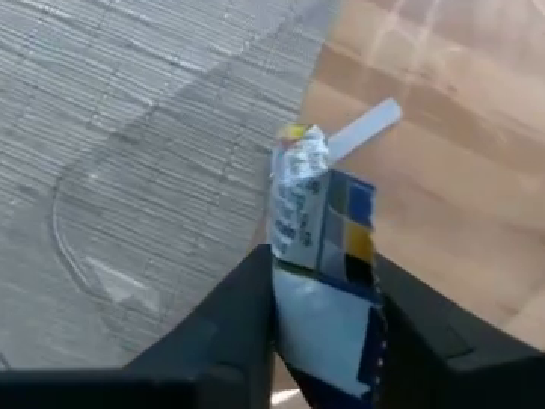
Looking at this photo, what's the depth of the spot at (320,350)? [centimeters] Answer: 8.0 centimeters
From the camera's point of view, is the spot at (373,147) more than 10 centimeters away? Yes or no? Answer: Yes
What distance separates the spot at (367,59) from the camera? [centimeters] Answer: 19.7 centimeters
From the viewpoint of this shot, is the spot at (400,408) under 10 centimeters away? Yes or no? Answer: Yes
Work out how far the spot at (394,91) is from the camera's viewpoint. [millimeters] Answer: 199 millimeters
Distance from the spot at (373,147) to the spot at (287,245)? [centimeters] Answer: 11.9 centimeters
